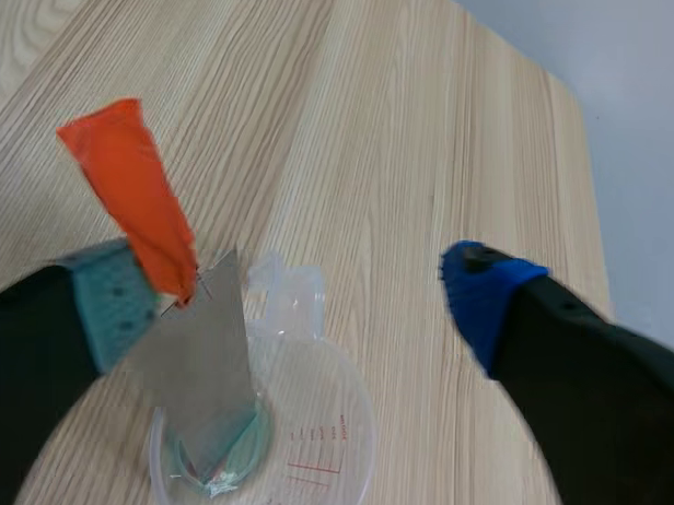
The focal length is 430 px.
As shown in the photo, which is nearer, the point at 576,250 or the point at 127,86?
the point at 127,86

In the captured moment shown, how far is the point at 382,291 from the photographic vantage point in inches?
12.87

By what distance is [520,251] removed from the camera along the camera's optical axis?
1.389 feet

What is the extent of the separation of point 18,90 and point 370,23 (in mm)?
324

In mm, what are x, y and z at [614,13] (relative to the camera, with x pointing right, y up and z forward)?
(357, 308, 535)

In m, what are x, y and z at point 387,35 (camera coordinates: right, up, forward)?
(0.054, 0.229, 0.446)

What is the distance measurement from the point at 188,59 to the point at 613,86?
22.34 inches

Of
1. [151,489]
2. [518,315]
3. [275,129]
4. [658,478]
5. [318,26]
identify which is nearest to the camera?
[658,478]

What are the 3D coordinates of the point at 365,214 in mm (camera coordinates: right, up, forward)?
(23, 30, 346)

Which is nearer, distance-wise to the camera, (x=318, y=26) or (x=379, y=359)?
(x=379, y=359)

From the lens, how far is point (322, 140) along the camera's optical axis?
0.352 meters

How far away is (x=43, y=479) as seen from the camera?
7.76 inches

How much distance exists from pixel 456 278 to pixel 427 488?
240 millimetres

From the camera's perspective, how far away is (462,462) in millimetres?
307

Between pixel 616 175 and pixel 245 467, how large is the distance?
66.2 centimetres

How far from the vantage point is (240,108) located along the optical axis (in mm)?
324

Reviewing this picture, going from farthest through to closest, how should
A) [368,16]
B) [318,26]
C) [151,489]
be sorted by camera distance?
1. [368,16]
2. [318,26]
3. [151,489]

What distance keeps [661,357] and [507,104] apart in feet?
1.686

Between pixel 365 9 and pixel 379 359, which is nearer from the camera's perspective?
pixel 379 359

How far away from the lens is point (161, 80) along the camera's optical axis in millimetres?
301

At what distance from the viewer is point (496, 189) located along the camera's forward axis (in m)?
0.442

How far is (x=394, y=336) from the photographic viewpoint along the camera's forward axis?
1.043 ft

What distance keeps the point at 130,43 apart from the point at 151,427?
0.256 m
